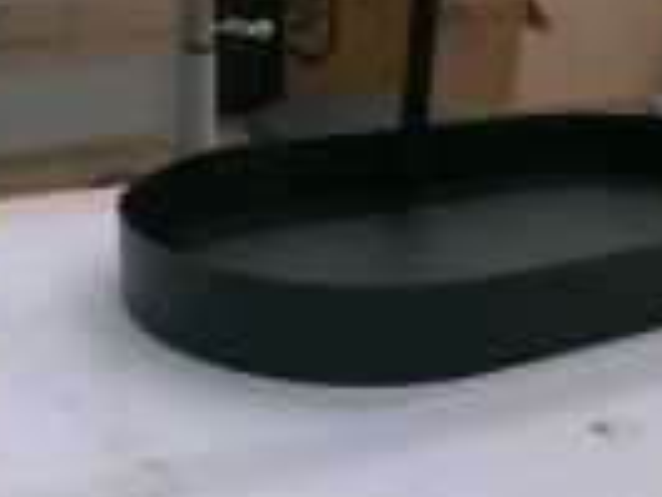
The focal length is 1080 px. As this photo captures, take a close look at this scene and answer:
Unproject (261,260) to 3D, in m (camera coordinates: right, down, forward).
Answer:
(-0.028, 0.005, 0.422)

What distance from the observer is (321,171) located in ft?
1.55

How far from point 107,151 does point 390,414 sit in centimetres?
189.0

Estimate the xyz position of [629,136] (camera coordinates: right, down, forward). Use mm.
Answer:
(142, -54, 526)

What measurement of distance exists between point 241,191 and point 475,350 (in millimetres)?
165

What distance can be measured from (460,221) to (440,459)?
8.27 inches

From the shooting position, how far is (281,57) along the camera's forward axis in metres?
2.49

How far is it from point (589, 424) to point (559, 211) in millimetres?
204

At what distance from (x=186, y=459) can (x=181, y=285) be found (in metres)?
0.07

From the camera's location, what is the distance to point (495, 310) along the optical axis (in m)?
0.32

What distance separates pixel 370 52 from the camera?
2214mm

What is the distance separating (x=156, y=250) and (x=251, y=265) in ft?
0.31

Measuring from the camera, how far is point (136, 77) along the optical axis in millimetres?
2118

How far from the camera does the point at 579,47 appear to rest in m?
2.82

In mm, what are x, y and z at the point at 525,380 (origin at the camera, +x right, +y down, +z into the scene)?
(58, 40, 328)

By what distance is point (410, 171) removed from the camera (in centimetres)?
49.0

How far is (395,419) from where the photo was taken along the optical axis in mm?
300

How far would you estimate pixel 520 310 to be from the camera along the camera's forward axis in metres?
0.32
